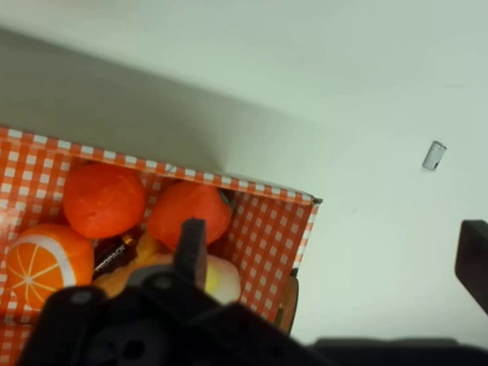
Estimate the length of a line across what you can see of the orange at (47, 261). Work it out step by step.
Physical size ≈ 5.5 cm
Edge pixels: (6, 283), (89, 241)
Apparent size = √((89 − 6)² + (283 − 241)²) = 93 px
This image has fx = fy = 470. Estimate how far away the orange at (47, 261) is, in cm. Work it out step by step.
Depth = focal length × physical size ÷ apparent size = 470 × 5.5 ÷ 93 = 27.8 cm
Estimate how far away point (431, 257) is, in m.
0.475
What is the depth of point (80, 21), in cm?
29.4
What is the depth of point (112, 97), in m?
0.315
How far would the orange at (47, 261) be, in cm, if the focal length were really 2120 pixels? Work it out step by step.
Depth = focal length × physical size ÷ apparent size = 2120 × 5.5 ÷ 93 = 125.4 cm
